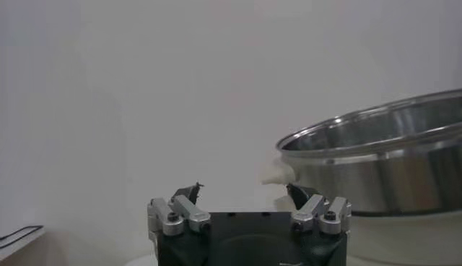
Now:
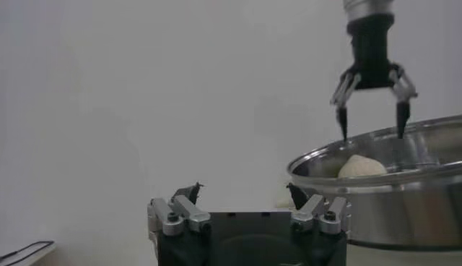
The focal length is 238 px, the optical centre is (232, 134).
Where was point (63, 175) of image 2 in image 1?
[50, 159]
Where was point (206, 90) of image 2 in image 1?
[194, 71]
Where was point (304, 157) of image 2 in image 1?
[294, 136]
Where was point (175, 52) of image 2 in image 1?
[162, 31]
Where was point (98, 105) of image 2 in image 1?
[83, 87]
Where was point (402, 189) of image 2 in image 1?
[387, 157]
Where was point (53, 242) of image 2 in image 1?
[42, 226]
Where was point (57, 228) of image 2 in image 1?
[46, 213]
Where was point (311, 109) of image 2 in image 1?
[301, 90]
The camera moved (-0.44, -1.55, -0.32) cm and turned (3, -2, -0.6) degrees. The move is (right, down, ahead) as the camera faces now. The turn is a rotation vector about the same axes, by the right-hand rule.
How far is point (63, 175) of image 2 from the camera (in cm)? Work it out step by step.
Match in image 1: (50, 159)
Lens distortion: small
Corrected for the turn = (50, 159) rotated by (-3, 2, 0.6) degrees = (61, 169)
Disparity in y = 169 - 175 = -6 px, too small to triangulate
Depth: about 61.9 cm
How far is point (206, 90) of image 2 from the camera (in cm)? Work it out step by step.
Match in image 1: (194, 71)
Lens distortion: small
Corrected for the turn = (194, 71) rotated by (-3, 2, 0.6) degrees = (203, 84)
Disparity in y = 84 - 90 = -6 px, too small to triangulate
Depth: about 62.2 cm
